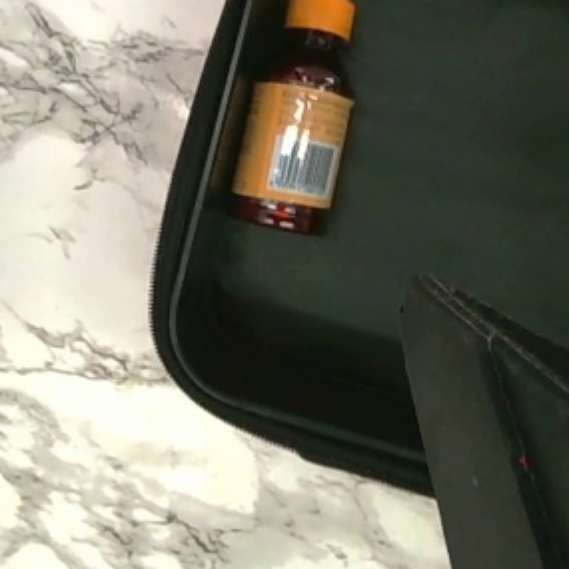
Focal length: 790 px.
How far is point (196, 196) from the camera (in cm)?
29.6
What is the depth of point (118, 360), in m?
0.388
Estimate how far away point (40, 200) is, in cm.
39.2
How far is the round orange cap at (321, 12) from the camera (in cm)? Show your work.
True size: about 2.7 cm
Opposite edges: (290, 6), (353, 19)
Apparent size = sqrt((353 - 290)^2 + (19 - 6)^2) = 64 px
Distance = focal length * true size / apparent size = 790 * 2.7 / 64 = 33.3 cm
